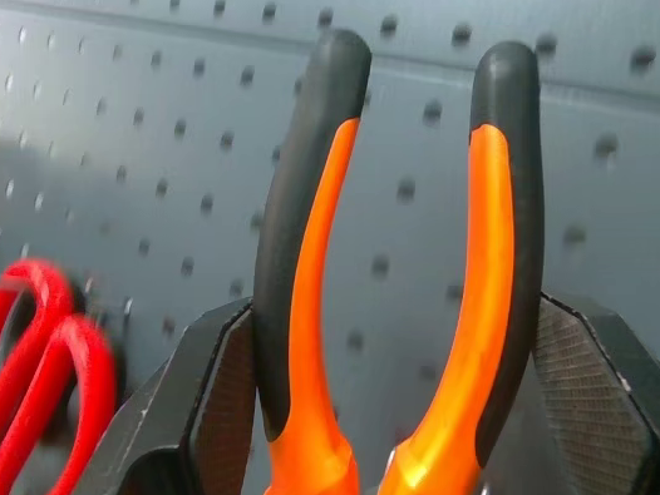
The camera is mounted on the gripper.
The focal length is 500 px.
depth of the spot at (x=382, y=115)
15.0 cm.

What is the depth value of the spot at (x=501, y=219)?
8.1 cm.

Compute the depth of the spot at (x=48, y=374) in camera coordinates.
17.3 cm.

